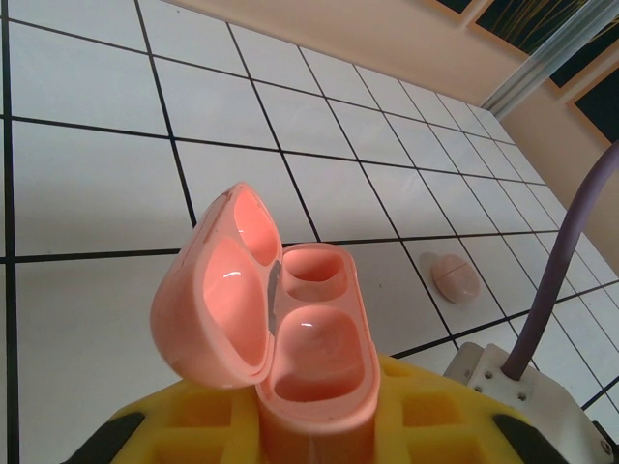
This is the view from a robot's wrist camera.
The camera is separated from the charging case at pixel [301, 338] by 0.075 m.
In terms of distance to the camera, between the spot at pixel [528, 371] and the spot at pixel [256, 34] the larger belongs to the spot at pixel [256, 34].
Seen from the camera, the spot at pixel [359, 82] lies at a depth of 0.532 m.
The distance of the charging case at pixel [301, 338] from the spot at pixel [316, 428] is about 0.020 m.
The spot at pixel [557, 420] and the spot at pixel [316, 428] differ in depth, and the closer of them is the spot at pixel [316, 428].
